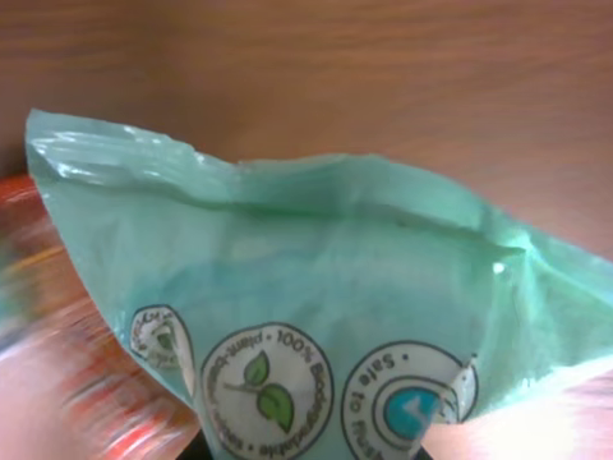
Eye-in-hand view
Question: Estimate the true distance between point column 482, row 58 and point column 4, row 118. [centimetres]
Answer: 20.8 cm

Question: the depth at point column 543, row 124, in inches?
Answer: 7.0 in

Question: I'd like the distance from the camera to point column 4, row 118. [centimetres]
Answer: 18.3 cm

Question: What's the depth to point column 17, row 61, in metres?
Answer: 0.174 m

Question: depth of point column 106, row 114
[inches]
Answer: 7.1 in

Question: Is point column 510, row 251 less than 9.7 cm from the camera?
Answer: No

